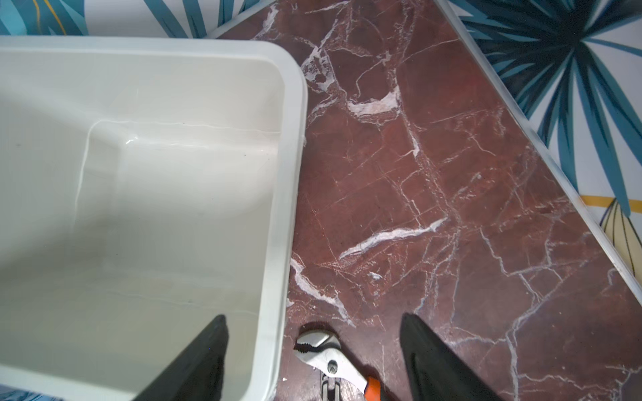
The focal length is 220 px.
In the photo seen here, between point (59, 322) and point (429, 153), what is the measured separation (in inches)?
15.46

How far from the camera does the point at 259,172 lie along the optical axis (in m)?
0.285

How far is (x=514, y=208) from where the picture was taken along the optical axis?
0.255 meters

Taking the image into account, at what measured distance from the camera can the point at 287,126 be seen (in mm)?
138

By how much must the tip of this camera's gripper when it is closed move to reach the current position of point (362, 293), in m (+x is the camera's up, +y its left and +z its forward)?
(-0.053, -0.055, 0.167)

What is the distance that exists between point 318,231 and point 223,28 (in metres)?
0.303

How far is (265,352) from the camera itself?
12.5 cm

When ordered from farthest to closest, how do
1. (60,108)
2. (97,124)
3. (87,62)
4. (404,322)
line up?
1. (97,124)
2. (60,108)
3. (87,62)
4. (404,322)

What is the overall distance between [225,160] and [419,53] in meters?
0.276

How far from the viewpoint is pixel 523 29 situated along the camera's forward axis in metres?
0.264

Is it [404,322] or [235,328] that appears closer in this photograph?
[404,322]

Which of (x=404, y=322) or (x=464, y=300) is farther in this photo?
(x=464, y=300)

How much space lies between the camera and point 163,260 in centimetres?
28.4

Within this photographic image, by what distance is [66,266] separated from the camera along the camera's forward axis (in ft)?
0.827

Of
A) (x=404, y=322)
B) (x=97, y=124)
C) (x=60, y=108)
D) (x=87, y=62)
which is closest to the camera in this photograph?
(x=404, y=322)

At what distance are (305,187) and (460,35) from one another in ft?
0.859

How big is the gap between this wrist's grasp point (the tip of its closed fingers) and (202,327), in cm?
16.7

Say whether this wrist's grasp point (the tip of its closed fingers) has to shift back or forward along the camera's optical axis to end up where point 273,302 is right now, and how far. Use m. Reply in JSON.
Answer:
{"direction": "forward", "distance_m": 0.032}

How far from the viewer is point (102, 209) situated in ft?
0.954

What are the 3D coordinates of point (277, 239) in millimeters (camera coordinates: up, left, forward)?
(-22, 22, 131)

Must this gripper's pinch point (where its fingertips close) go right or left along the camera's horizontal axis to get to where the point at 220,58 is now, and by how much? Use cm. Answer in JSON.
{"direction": "left", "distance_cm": 6.4}

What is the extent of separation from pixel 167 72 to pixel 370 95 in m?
0.217

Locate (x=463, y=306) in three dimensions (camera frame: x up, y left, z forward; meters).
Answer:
(-0.113, -0.165, 0.250)

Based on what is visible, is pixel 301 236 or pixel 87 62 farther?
pixel 301 236

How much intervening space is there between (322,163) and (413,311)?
0.192m

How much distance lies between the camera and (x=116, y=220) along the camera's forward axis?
29.6 centimetres

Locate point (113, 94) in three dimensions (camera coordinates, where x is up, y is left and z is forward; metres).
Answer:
(0.091, 0.191, 0.213)
